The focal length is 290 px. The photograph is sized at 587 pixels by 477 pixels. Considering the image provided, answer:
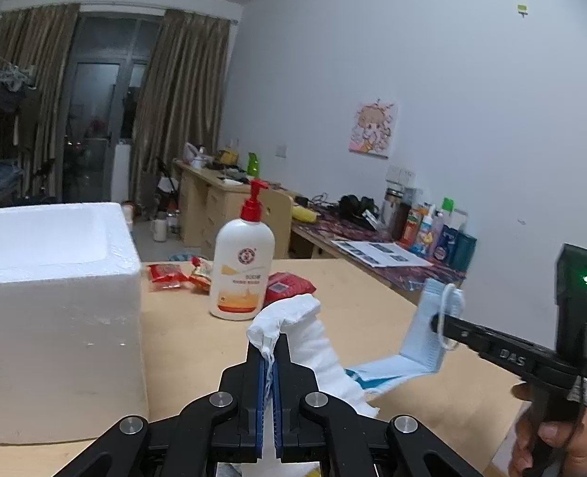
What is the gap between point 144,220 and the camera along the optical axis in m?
3.010

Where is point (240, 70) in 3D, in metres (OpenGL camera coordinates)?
(-0.583, 2.022, -2.998)

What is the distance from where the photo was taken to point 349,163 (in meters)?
1.636

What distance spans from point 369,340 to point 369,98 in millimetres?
1473

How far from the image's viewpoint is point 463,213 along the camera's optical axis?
1.076 metres

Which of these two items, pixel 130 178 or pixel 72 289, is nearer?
pixel 72 289

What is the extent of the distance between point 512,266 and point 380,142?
2.966 feet

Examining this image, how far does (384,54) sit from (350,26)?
0.440m

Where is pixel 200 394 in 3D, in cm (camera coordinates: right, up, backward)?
(-9.3, -15.8, -25.3)

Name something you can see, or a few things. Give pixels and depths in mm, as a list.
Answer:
- open white foam box (30, 316): 109 mm
- white cloth (311, 330): 145 mm
- mask (429, 330): 239 mm
- wooden table (180, 344): 318 mm
- white pump bottle (241, 274): 376 mm

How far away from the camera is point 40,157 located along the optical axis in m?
2.314

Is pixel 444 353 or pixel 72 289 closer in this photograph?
pixel 72 289

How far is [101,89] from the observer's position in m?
2.651

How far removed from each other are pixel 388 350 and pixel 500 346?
28.2 cm

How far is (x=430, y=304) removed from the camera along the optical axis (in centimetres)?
24.2

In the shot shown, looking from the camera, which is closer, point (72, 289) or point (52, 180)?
point (72, 289)

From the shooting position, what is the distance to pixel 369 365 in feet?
0.768

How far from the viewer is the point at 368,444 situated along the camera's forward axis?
0.203 feet
